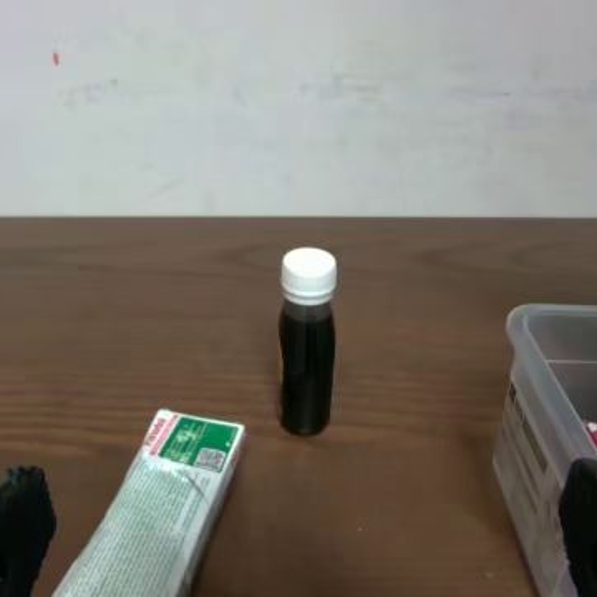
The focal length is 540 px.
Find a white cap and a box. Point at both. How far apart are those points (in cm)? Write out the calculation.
White cap: at (310, 267), depth ≈ 28.7 cm
Box: at (136, 561), depth ≈ 22.9 cm
Difference across the image ≈ 14.9 cm
Depth difference = 28.7 - 22.9 = 5.8 cm
Straight-line distance = √(difference across the image² + depth difference²) = √(14.9² + 5.8²) = 16.0 cm
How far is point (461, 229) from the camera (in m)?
0.614
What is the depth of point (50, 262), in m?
0.520
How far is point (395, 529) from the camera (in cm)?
28.2
